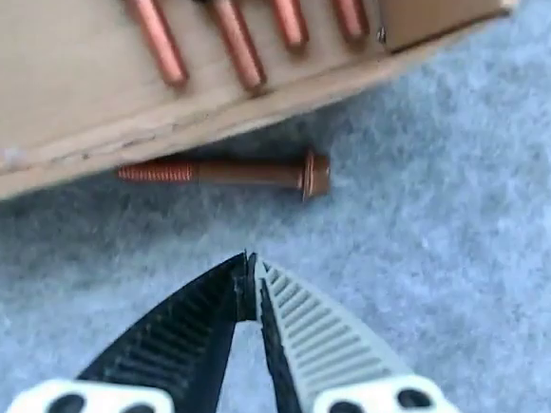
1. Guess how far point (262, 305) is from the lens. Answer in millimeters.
~117mm
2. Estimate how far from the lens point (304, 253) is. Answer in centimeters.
~15.9cm
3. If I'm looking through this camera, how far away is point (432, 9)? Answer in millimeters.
~109mm
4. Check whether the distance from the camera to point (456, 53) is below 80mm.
No
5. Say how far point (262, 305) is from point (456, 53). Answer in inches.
~4.1in
